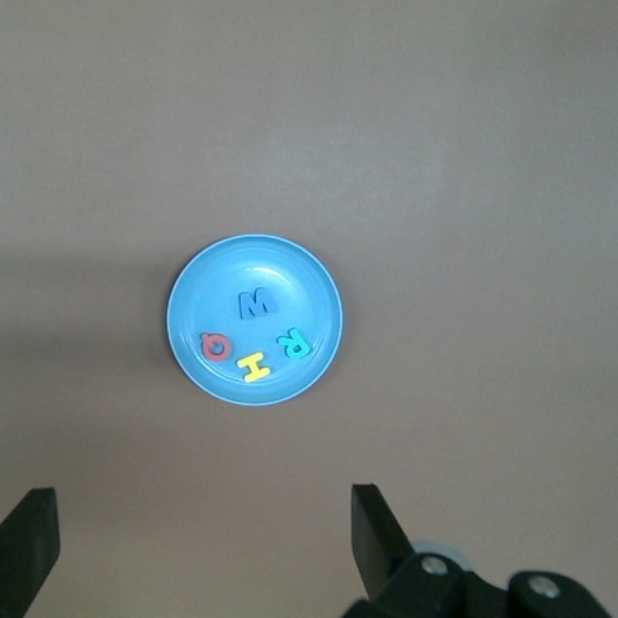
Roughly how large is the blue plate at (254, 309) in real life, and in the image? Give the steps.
Real size ≈ 19.6 cm
Edges: (168, 319), (341, 319)
Size in the image = 341 − 168 = 173 px
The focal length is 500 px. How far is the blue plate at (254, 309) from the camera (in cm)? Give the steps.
Distance = focal length × real size / size in the image = 500 × 19.6 / 173 = 56.6 cm
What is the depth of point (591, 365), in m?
0.59
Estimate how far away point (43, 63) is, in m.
0.53
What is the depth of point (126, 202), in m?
0.56
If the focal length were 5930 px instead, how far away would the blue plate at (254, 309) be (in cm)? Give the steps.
Distance = focal length × real size / size in the image = 5930 × 19.6 / 173 = 671.8 cm
